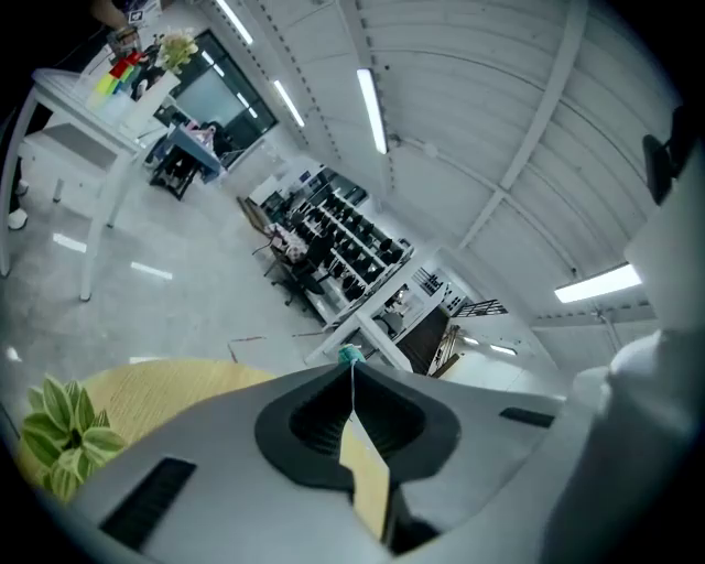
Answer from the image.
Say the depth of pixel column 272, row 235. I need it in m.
~2.47 metres.
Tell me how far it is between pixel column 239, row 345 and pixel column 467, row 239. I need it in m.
~3.24 metres.
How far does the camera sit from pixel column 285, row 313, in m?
~2.06 metres.
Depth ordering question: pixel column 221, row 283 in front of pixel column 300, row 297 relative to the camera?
Yes.
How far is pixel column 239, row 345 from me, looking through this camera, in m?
~1.10 metres.
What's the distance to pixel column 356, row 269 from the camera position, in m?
~2.71 metres.
